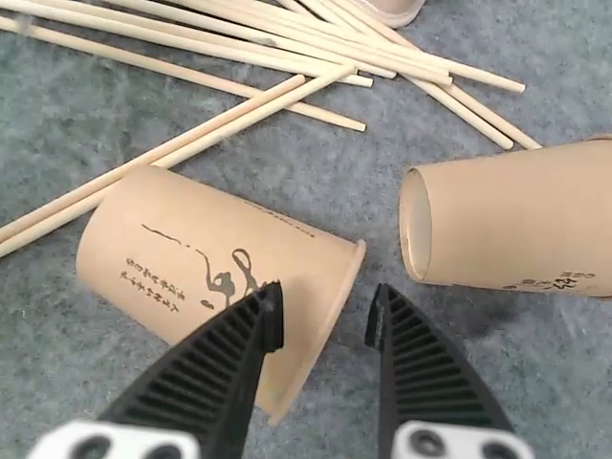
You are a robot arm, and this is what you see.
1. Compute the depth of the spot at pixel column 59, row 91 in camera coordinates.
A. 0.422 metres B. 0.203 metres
B. 0.203 metres
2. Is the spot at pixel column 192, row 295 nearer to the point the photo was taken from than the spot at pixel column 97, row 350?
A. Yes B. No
A. Yes
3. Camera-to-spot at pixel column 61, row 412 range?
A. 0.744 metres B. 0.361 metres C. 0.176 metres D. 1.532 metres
C. 0.176 metres
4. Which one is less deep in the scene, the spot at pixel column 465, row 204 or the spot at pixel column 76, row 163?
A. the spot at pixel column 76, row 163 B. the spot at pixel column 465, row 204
B. the spot at pixel column 465, row 204
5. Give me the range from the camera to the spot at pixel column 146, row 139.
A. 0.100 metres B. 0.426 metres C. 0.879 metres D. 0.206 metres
D. 0.206 metres
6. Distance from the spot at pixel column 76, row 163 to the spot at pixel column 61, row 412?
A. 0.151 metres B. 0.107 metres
B. 0.107 metres
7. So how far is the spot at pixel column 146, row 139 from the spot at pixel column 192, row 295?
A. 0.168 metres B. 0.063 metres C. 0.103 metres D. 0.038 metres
C. 0.103 metres
